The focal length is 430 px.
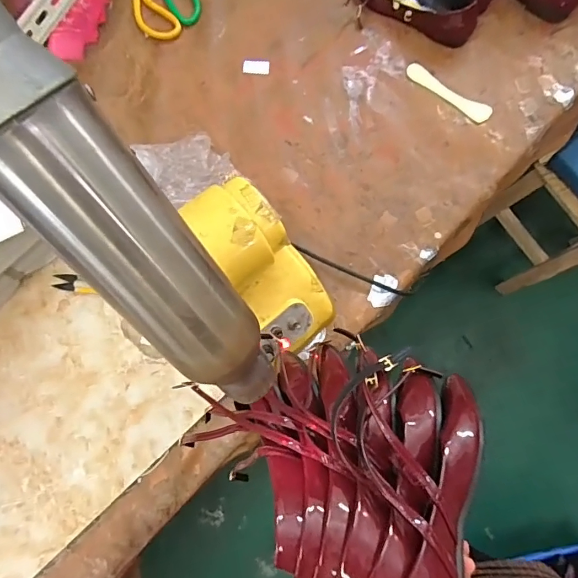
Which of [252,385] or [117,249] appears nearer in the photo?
[117,249]

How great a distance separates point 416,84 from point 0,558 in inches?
34.78

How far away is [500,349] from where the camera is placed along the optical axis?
4.460 feet

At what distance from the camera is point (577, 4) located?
66.6cm

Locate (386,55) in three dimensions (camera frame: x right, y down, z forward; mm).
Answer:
(155, -371, 682)

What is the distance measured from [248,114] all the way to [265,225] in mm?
317

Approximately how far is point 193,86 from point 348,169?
0.281 m

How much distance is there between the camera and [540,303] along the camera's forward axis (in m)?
1.305

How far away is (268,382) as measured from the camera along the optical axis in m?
0.277

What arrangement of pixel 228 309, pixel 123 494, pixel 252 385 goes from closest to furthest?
pixel 228 309
pixel 252 385
pixel 123 494

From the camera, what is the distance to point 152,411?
22.34 inches

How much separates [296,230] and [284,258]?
0.373 feet

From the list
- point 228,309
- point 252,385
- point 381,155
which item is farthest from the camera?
point 381,155

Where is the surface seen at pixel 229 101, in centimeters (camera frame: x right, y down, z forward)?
(-9.3, -29.6, 67.4)

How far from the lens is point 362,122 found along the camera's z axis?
66.2cm

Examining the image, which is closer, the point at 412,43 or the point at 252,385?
the point at 252,385

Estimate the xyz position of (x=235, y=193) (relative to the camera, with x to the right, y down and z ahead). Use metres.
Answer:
(-0.053, -0.096, 0.429)

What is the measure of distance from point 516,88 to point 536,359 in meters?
0.941

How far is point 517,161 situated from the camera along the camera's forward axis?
653 mm

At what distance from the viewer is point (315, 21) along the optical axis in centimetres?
69.6

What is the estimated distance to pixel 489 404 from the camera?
141.3cm

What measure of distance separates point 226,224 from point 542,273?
929 mm
